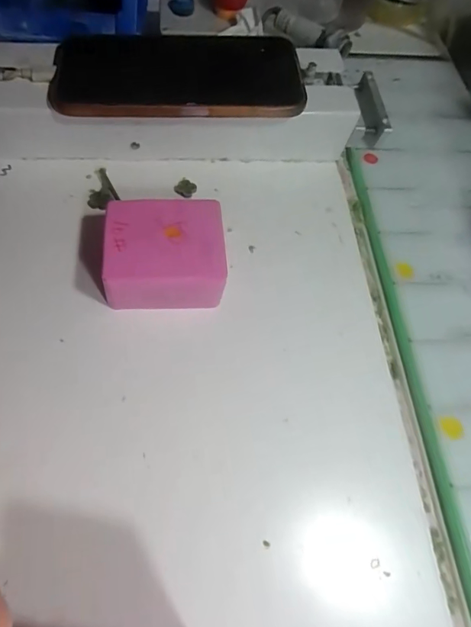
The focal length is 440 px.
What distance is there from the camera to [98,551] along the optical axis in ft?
0.68

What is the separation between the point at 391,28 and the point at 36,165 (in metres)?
0.39

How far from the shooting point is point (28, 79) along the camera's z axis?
26.3 cm

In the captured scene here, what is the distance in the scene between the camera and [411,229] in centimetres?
30.9

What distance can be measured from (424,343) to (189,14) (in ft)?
0.99

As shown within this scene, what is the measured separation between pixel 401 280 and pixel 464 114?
17.7 cm

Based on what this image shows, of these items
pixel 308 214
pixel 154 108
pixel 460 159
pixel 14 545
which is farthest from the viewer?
pixel 460 159

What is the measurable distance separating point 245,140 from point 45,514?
25.8cm

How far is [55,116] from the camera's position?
259 millimetres

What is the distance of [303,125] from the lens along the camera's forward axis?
0.30 m

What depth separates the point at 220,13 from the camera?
33.4 centimetres

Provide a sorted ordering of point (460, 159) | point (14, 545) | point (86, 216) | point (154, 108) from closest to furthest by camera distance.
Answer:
point (14, 545)
point (154, 108)
point (86, 216)
point (460, 159)

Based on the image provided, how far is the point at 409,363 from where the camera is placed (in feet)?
0.89

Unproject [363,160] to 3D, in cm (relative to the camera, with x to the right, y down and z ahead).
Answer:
(9.2, -11.5, 32.8)

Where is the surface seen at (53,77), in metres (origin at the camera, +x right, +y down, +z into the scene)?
(-0.120, -0.157, 0.261)

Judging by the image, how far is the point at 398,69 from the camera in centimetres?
37.9

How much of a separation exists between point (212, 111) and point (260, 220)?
8.0cm

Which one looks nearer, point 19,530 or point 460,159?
point 19,530

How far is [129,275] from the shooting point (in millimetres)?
226

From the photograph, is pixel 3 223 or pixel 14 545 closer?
pixel 14 545

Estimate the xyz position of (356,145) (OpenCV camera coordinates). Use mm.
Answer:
(87, -126, 326)

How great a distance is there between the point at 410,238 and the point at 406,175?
0.06 m

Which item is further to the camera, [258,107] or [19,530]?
[258,107]
